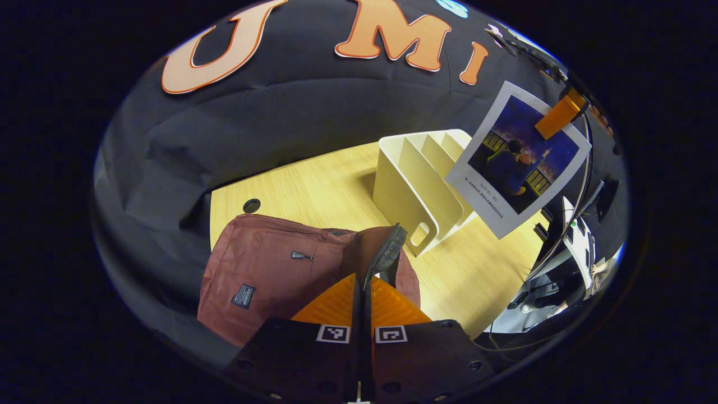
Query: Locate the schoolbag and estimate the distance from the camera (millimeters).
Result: (269, 269), 260 millimetres
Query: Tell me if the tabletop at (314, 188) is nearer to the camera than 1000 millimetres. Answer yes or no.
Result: yes
